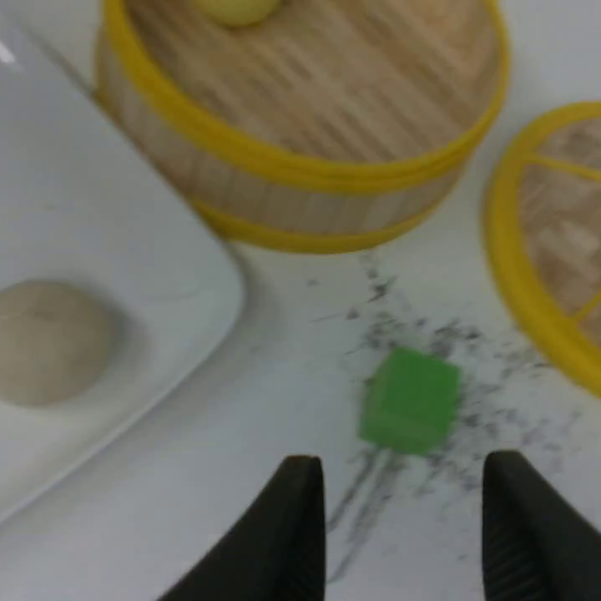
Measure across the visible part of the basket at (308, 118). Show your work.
Actual span ≈ 18.6 cm
Edge pixels: (121, 126), (489, 126)
Span in pixels = 489 − 121 = 368 px
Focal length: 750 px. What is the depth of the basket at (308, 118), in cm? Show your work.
Distance from the camera = focal length × actual span ÷ span in pixels = 750 × 18.6 ÷ 368 = 37.9 cm
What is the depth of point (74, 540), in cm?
30.2
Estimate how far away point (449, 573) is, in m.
0.340
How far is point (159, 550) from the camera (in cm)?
30.9
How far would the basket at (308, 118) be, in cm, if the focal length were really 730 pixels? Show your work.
Distance from the camera = focal length × actual span ÷ span in pixels = 730 × 18.6 ÷ 368 = 36.9 cm
